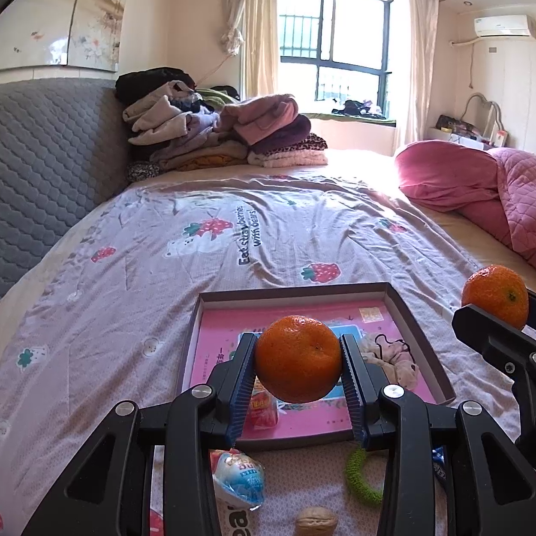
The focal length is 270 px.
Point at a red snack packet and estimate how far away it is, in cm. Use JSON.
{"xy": [261, 412], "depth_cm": 22.7}
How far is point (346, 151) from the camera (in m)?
1.564
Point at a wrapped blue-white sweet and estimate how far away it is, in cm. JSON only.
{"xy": [238, 478], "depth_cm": 15.7}
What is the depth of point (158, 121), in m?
0.944
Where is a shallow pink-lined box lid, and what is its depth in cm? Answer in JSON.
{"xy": [416, 335], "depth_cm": 33.1}
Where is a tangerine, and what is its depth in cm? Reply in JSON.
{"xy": [298, 358], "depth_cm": 9.7}
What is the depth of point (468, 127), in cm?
234.0
